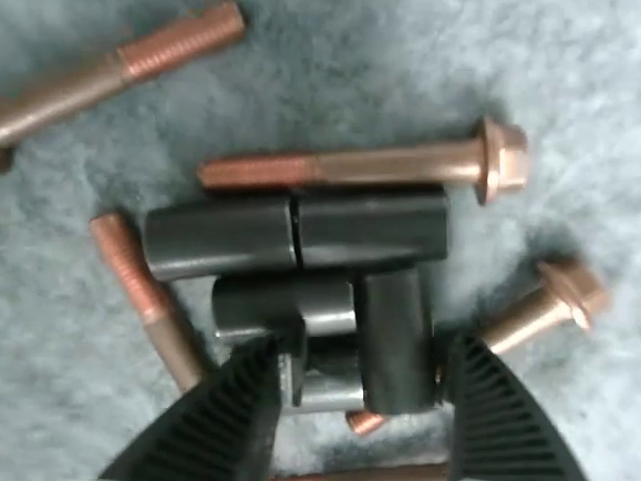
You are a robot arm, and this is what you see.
Q1. How far is the long bolt at 361,166 to pixel 353,480? (in inches)
A1. 3.4

Q2. How far into the scene is pixel 311,169, counting from the camera? (in inches)
A2. 4.0

Q3. How far is the long bolt at 361,166 from me, looking through this camera? (in inches)
A3. 4.0

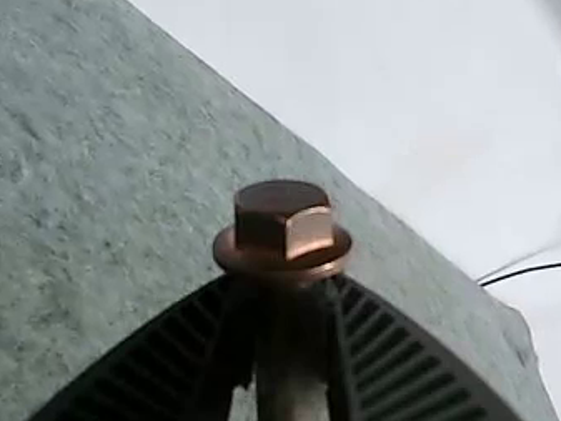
Q4. How far is the bolt at 280,235 to pixel 456,298? (in inches)
A4. 24.6

Q5. How far into the scene is the bolt at 280,235, counting from the camera? (in inches)
A5. 4.5

Q6. How far is pixel 412,104 from me, looking through this camera? (in inches)
A6. 22.9

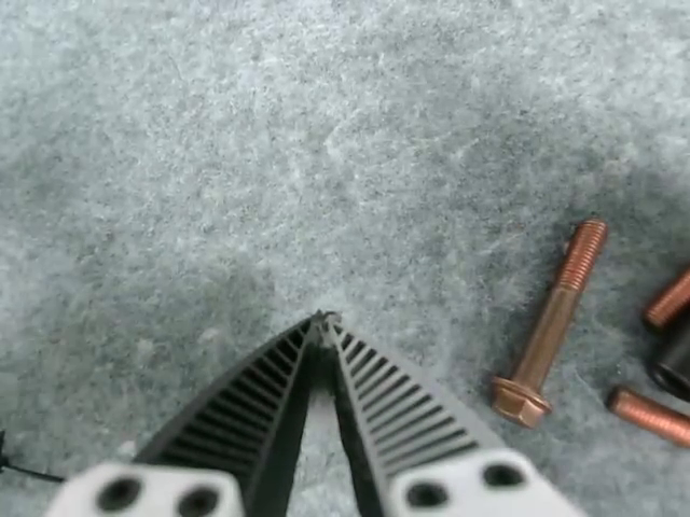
Q7. How far is the lone bolt at 549,329 to pixel 239,125? (in inches)
A7. 5.3

Q8. How far into the scene is the lone bolt at 549,329, counting from the camera? (in inches)
A8. 6.1

Q9. How far is pixel 174,391 from me, looking through this camera? (in inches)
A9. 6.6

